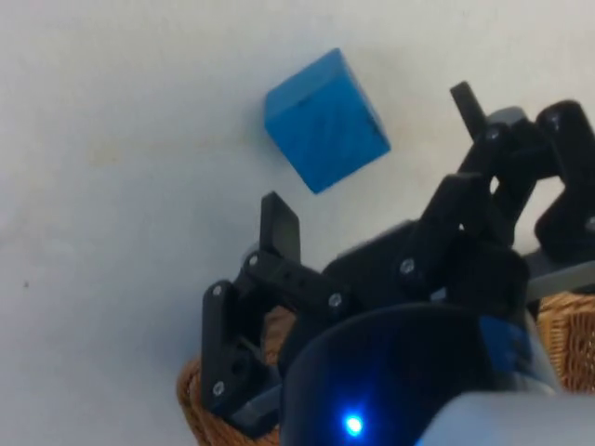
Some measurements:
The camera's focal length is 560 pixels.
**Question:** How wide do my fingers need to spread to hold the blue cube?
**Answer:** 4.9 centimetres

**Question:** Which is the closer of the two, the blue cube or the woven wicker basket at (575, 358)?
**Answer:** the blue cube

